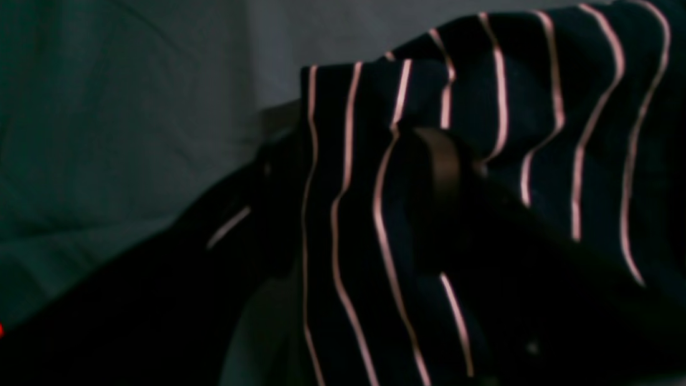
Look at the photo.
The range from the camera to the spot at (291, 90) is 23 cm.
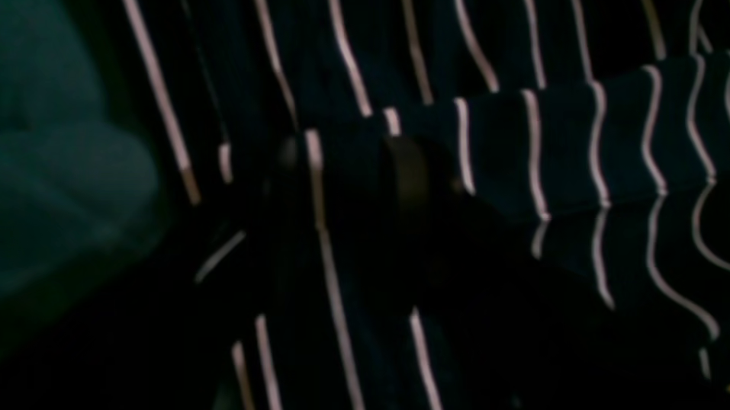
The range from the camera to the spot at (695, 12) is 18 cm.
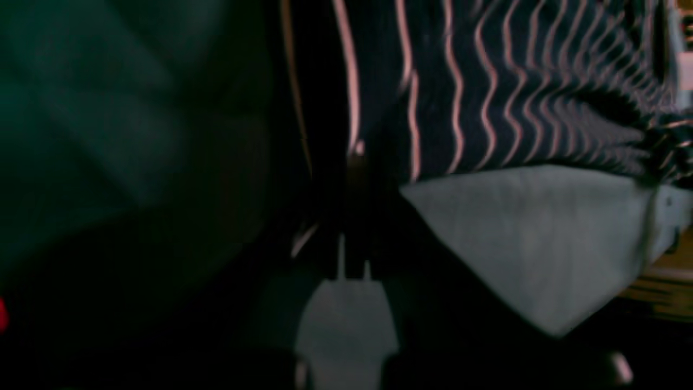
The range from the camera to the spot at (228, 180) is 10 cm.
